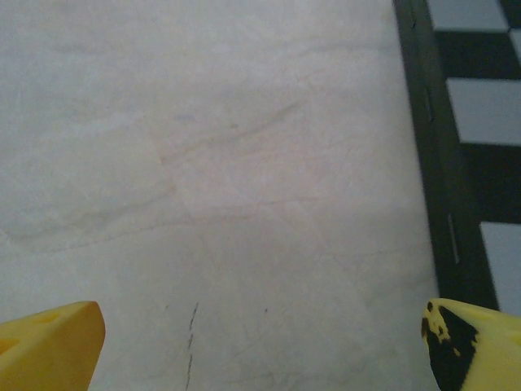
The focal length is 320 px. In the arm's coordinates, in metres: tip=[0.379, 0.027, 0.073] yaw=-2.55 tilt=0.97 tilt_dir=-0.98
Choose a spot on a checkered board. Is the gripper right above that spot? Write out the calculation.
Checkered board: at (488, 109)
Spot straight below the gripper: (263, 338)
Offset right in the picture ≈ 0.111 m
Offset up in the picture ≈ 0.095 m
Picture right, in the arm's axes = (cos(yaw), sin(yaw)) = (cos(-2.55), sin(-2.55)) = (-0.830, -0.558)
Picture up, in the arm's axes = (-sin(yaw), cos(yaw)) = (0.558, -0.830)
Move = offset right · picture right + offset up · picture up = 0.111 · (-0.830, -0.558) + 0.095 · (0.558, -0.830) = (-0.039, -0.141) m
Goal = tip + move = (0.379, 0.027) + (-0.039, -0.141) = (0.340, -0.114) m
Length of the move = √((-0.039)² + (-0.141)²) = 0.146 m
Lined up (within 0.02 m)? 0.146 ≥ 0.02, so no
